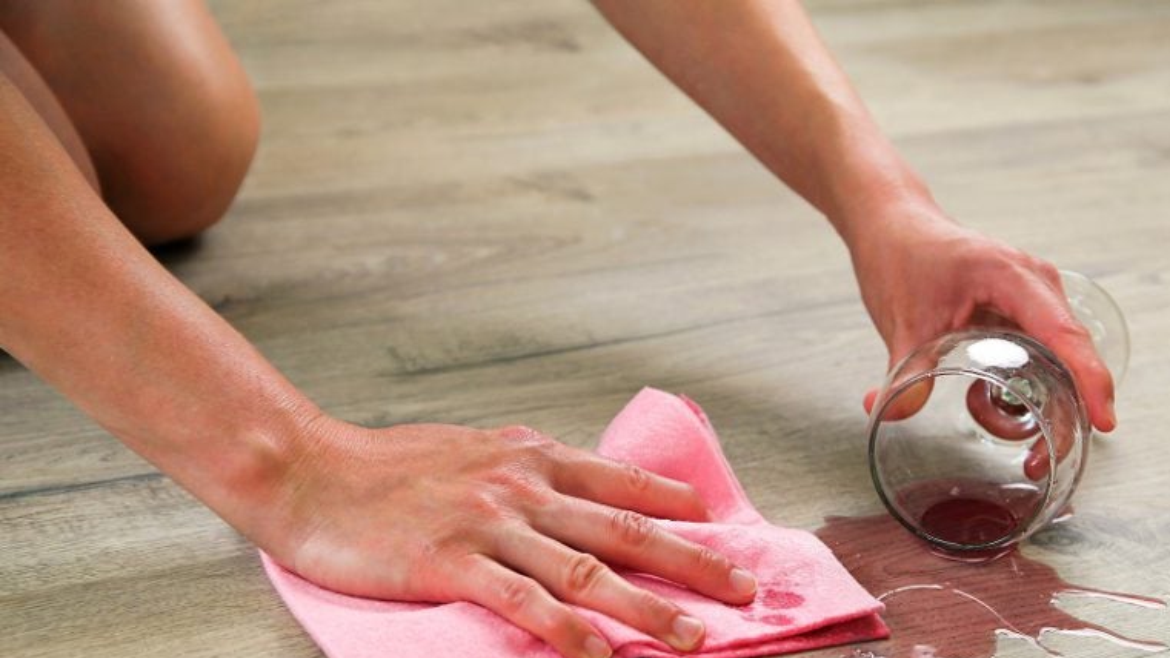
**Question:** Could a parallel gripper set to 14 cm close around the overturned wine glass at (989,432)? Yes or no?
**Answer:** Yes

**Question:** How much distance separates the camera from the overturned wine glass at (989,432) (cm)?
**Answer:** 95

